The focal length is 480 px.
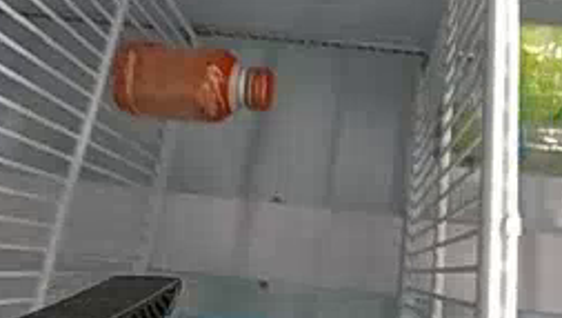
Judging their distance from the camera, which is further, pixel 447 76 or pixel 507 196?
pixel 447 76

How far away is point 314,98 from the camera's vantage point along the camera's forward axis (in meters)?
0.580

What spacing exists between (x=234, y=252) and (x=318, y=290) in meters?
0.100

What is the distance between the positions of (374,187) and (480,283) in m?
0.365

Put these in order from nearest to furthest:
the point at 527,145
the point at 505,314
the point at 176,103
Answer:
the point at 505,314 < the point at 527,145 < the point at 176,103

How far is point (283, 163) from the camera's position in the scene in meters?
0.571

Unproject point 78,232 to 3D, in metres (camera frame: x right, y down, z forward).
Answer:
(-0.216, 0.078, 0.569)

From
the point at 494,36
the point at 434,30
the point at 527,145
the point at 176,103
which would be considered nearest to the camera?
the point at 494,36

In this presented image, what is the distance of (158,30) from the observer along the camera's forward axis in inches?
20.65

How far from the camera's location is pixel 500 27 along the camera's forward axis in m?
0.208

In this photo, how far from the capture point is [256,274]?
0.537m

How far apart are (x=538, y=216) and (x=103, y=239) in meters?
0.481

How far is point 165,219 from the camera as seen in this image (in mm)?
561

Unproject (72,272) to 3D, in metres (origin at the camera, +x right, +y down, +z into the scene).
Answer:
(-0.216, 0.118, 0.556)

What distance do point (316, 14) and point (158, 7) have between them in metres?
0.164

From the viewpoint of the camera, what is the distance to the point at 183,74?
0.404 meters

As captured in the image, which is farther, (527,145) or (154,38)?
(154,38)

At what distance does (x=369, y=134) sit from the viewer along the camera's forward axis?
0.564 metres

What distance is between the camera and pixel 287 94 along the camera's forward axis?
1.918ft

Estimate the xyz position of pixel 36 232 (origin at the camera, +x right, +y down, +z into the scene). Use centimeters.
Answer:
(-25.5, 7.6, 56.1)

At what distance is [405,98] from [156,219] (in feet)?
1.032

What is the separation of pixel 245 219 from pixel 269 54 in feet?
0.653

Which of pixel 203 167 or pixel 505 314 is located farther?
pixel 203 167
